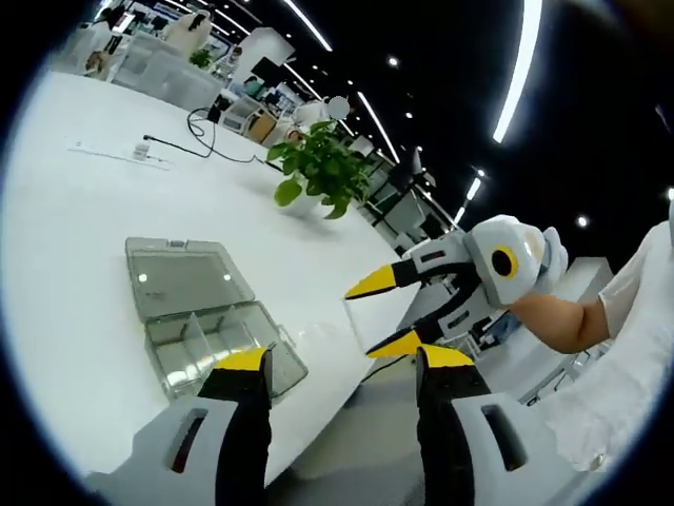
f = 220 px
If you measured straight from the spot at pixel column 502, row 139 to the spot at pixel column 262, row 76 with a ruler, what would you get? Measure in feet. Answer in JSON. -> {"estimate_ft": 12.3}
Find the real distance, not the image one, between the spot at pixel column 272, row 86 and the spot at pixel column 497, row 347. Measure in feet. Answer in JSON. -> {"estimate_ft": 16.7}
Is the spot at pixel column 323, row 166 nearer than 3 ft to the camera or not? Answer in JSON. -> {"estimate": true}
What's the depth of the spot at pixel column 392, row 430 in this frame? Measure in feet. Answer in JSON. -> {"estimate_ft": 0.7}
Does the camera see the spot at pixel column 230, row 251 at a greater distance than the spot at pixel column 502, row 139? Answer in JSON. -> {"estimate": false}
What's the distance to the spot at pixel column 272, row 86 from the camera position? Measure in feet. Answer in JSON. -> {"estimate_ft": 9.6}
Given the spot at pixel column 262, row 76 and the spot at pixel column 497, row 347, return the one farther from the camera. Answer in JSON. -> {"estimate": "spot at pixel column 262, row 76"}
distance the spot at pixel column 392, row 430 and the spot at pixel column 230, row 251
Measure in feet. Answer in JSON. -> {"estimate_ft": 1.3}
